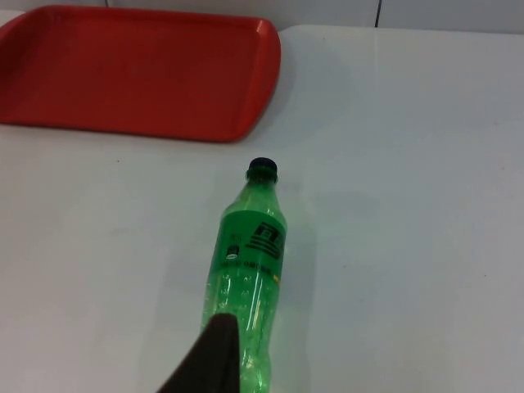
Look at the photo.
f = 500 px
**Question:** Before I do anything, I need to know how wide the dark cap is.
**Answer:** Approximately 2.9 centimetres

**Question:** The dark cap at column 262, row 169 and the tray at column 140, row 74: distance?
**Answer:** Approximately 27.0 centimetres

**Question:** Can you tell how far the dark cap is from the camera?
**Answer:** Approximately 48.3 centimetres

